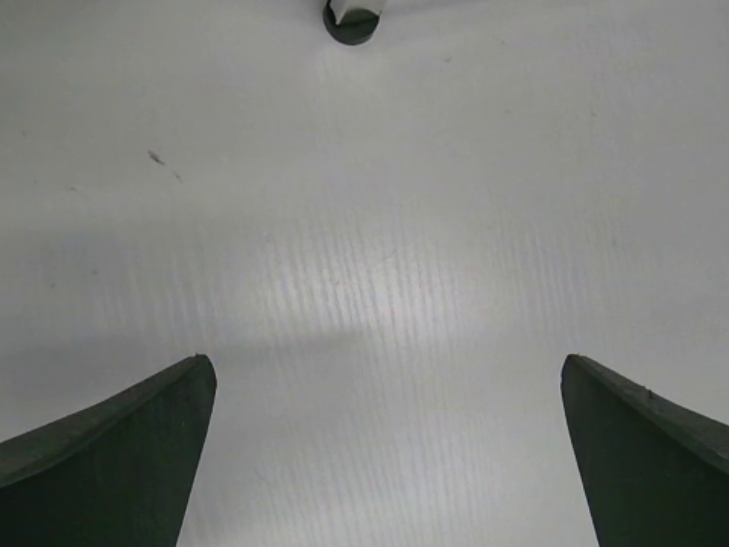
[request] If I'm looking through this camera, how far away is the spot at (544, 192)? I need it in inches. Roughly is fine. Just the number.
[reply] 11
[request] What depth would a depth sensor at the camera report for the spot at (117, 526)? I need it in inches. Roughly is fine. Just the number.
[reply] 4
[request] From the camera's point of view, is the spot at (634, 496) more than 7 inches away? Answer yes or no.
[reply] no
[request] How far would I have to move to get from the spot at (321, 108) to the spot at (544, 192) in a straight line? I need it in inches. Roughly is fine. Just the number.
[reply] 4
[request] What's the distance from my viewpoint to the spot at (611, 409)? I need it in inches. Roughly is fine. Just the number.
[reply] 4
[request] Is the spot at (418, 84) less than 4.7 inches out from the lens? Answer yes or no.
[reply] no
